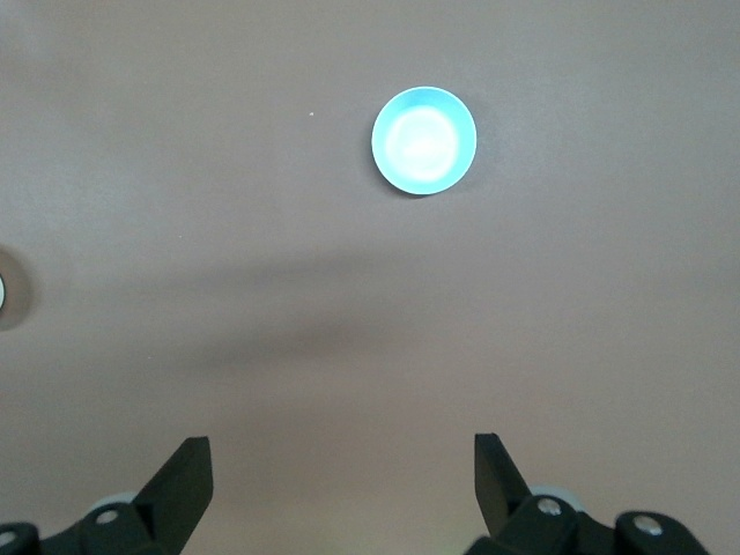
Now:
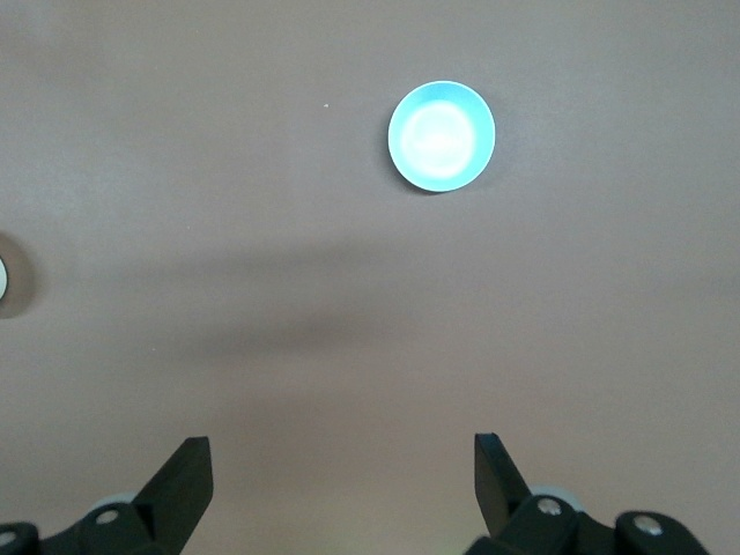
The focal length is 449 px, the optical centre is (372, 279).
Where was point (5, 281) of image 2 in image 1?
[3, 293]
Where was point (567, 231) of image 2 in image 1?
[551, 230]
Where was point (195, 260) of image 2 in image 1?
[188, 268]
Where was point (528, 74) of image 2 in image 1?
[508, 77]
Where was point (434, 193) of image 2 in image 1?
[419, 196]
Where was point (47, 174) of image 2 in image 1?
[42, 187]
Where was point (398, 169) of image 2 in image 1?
[383, 174]
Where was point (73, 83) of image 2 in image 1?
[65, 99]
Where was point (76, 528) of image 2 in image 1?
on the gripper
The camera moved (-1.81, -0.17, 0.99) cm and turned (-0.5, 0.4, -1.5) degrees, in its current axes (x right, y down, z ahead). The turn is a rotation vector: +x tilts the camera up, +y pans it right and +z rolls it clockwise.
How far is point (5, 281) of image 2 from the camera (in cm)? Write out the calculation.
Same point in image 1: (3, 293)
Lens distortion: small
With the camera's turn undone = (3, 293) rotated by (0.5, -0.4, 1.5) degrees = (-2, 279)
Disparity in x = -2 - 5 = -7 px, too small to triangulate
Depth ≈ 58.8 cm
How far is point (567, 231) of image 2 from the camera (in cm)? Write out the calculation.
Same point in image 1: (551, 230)
Lens distortion: small
With the camera's turn undone = (551, 230) rotated by (0.5, -0.4, 1.5) degrees = (549, 231)
Disparity in x = 549 - 567 = -18 px
Pixels from centre = 549 - 372 = 177 px
Depth = (focal length * move right - pixels from centre * move ahead) / disparity = (449 * (-1.81) - 177 * 0.99) / (-18) = (-812.69 - 175.23) / (-18) = -987.92 / (-18) = 54.9 cm
